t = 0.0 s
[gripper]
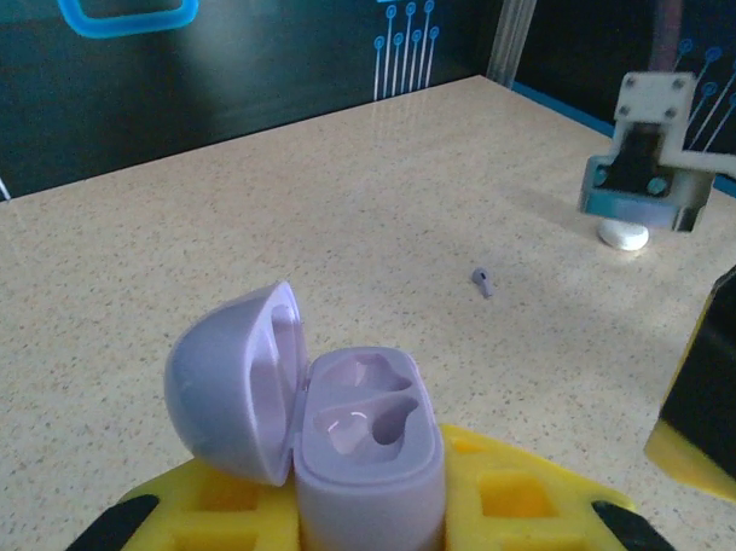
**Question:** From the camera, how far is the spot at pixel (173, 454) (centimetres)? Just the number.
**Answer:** 31

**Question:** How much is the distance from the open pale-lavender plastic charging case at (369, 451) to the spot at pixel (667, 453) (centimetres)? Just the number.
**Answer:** 15

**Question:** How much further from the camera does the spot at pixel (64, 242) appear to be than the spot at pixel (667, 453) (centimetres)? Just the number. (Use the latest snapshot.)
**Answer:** 29

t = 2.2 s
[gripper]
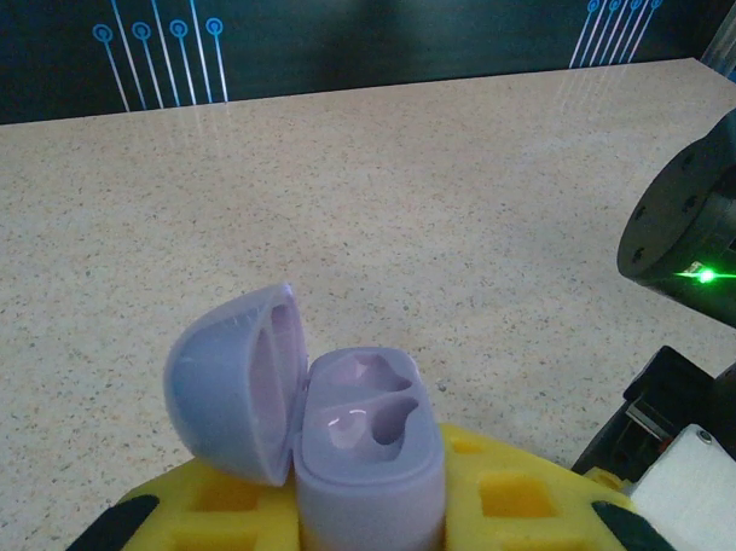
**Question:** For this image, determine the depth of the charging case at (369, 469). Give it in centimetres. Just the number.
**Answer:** 6

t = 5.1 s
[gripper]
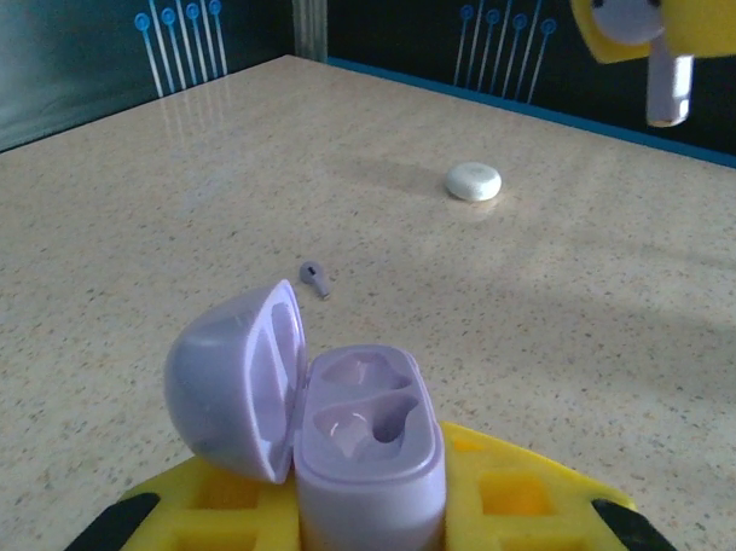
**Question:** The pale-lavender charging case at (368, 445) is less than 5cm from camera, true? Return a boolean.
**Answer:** false

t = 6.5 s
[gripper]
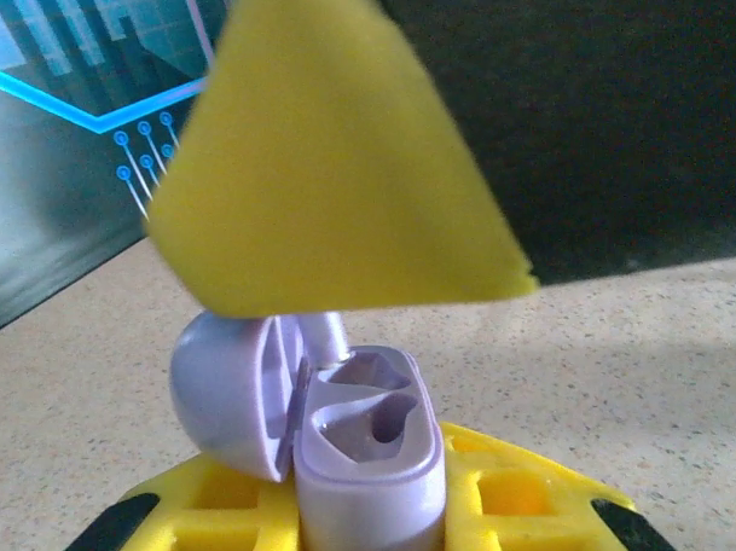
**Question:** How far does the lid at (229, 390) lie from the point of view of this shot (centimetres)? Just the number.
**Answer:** 6

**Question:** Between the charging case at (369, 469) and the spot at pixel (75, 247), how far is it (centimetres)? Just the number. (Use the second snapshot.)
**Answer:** 42

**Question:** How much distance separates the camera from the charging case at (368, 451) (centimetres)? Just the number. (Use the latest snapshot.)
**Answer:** 7

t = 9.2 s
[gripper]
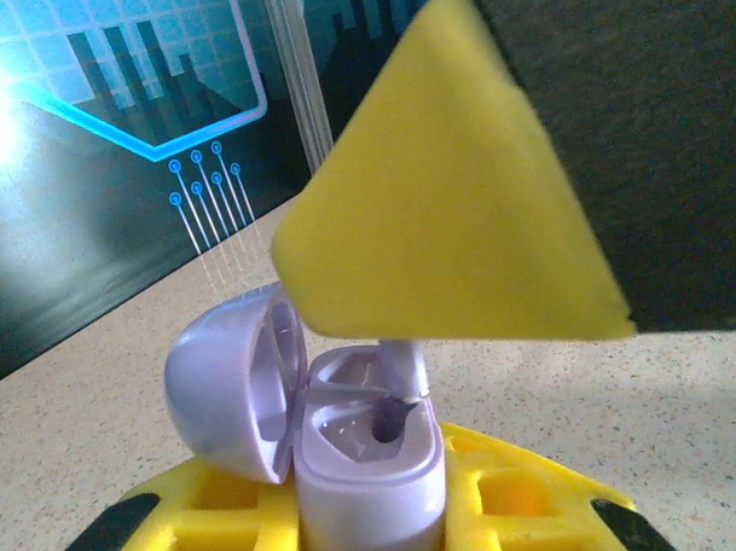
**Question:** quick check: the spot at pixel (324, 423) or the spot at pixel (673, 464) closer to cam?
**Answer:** spot at pixel (324, 423)

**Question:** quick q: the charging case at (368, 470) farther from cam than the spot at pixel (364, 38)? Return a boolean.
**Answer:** false

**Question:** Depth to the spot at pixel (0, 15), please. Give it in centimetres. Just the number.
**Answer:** 46

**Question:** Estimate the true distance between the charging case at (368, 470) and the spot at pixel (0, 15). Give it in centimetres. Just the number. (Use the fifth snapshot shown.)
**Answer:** 61

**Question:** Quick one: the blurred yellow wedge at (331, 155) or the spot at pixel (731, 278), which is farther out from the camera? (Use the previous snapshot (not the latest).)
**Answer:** spot at pixel (731, 278)

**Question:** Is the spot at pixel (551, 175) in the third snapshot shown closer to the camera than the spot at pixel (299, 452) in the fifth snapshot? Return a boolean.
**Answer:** false

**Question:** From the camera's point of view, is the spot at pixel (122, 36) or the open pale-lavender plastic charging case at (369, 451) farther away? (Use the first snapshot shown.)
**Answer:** spot at pixel (122, 36)

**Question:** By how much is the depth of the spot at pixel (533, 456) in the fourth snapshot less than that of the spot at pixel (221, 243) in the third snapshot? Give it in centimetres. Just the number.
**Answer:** 29

